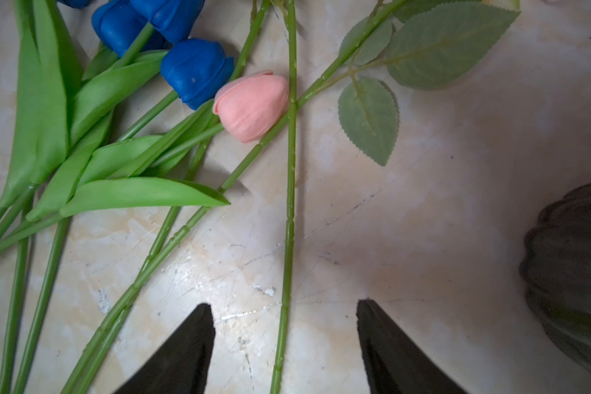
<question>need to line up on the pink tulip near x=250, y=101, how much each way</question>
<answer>Left: 2.0 centimetres; up: 7.6 centimetres</answer>
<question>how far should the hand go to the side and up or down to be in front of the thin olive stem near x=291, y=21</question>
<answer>Right: 0.3 centimetres; up: 11.7 centimetres</answer>
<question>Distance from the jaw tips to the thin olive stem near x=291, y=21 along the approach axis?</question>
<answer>11.0 centimetres</answer>
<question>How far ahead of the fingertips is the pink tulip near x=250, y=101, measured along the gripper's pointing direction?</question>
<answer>6.9 centimetres</answer>
